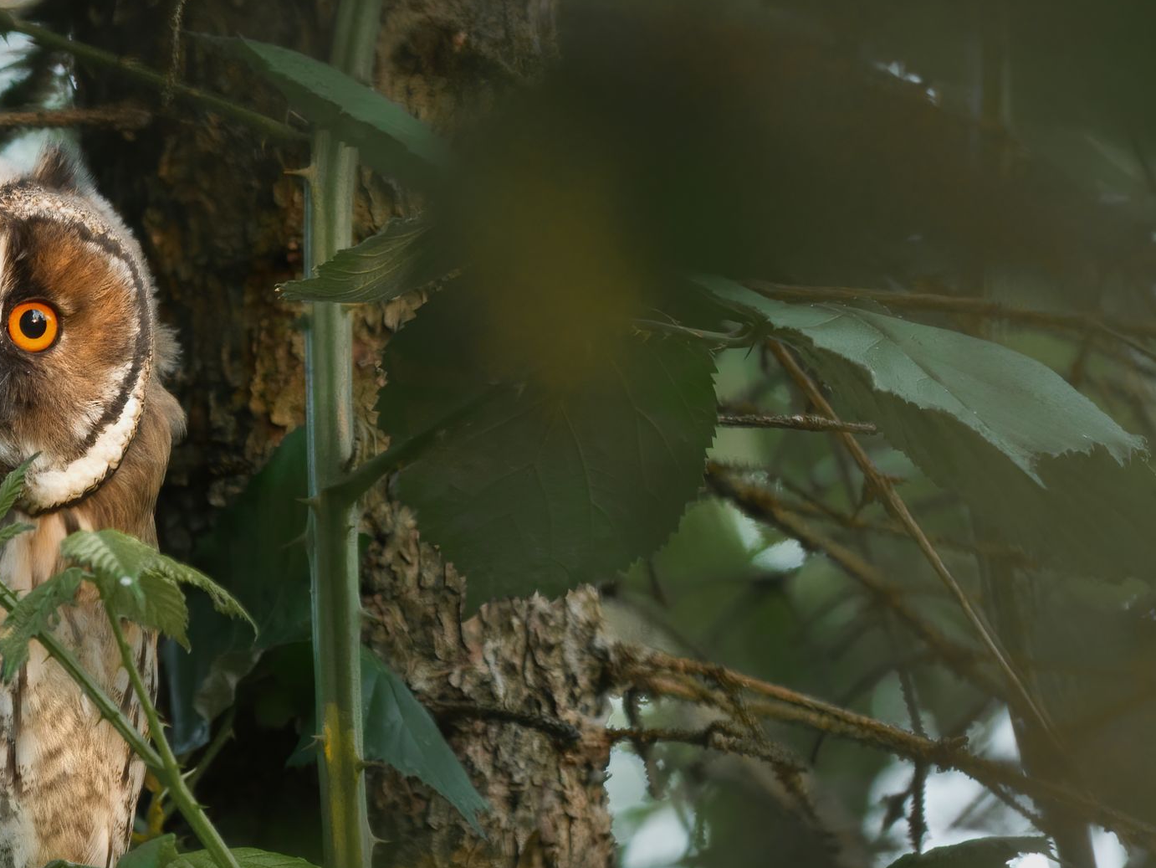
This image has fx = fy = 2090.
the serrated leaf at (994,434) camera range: 30.7 centimeters.
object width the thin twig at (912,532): 0.3 centimeters.
